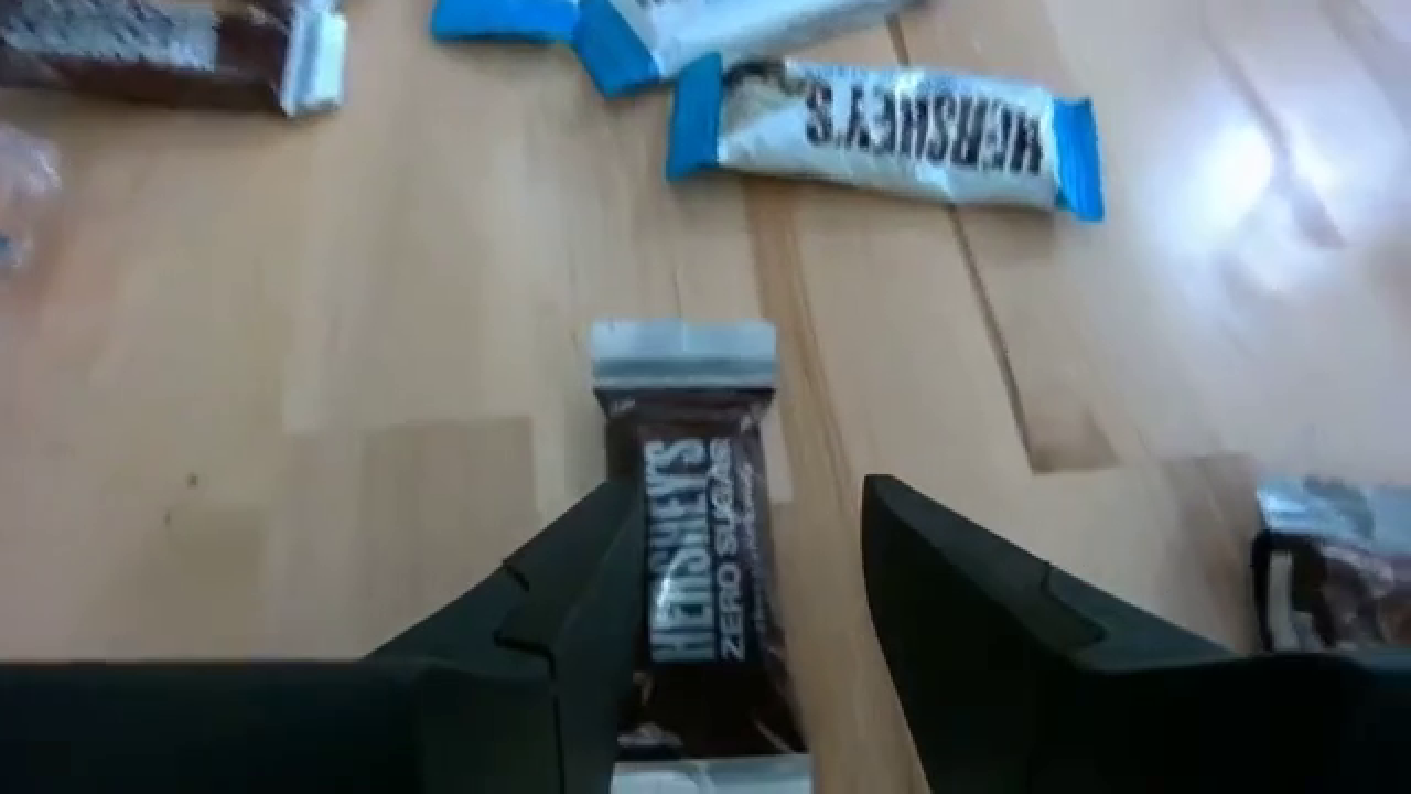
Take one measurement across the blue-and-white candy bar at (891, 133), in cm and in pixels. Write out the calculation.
Actual size ~ 9.0 cm
Endpoints: (672, 112), (1098, 153)
Size in the image = sqrt((1098 - 672)**2 + (153 - 112)**2) = 428 px
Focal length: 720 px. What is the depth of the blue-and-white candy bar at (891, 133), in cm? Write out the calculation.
Distance from the camera = focal length * actual size / size in the image = 720 * 9.0 / 428 = 15.1 cm
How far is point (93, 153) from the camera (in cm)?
14.2
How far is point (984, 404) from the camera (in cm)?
13.2
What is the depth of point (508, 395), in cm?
12.7
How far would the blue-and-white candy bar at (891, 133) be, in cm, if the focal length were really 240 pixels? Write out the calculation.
Distance from the camera = focal length * actual size / size in the image = 240 * 9.0 / 428 = 5.0 cm
